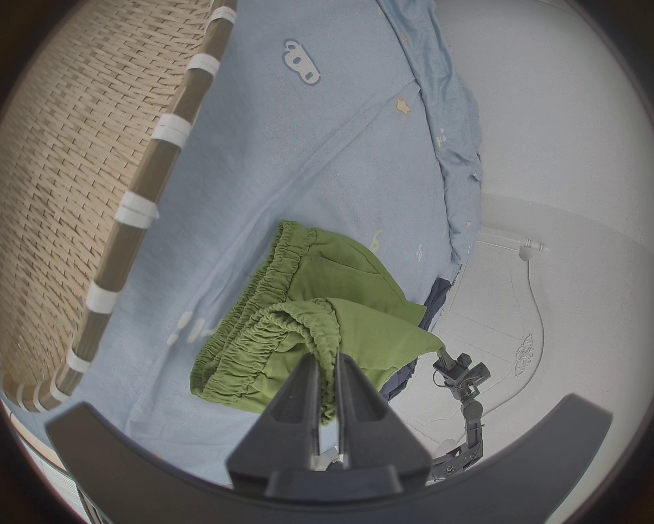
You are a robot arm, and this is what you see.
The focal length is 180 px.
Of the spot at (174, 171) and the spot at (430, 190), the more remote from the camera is the spot at (430, 190).
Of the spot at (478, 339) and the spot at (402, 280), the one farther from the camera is the spot at (478, 339).
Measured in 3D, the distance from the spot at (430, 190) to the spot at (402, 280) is 217 mm.
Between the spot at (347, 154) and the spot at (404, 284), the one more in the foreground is the spot at (347, 154).
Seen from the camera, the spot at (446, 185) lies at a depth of 410 mm.
